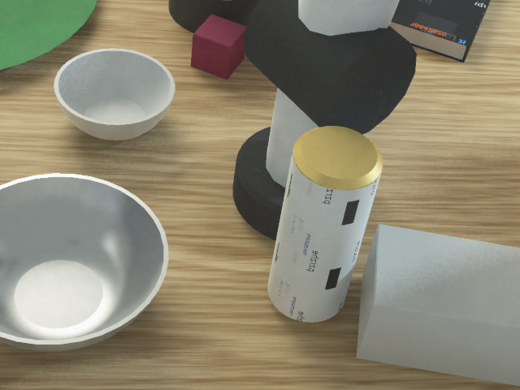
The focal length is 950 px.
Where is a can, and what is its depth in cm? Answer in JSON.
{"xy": [322, 222], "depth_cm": 55.4}
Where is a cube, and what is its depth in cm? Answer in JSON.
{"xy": [218, 46], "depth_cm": 77.6}
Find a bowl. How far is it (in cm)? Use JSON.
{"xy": [75, 261], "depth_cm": 63.8}
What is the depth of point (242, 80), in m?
0.798
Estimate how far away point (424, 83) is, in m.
0.824
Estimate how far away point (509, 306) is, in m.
0.583
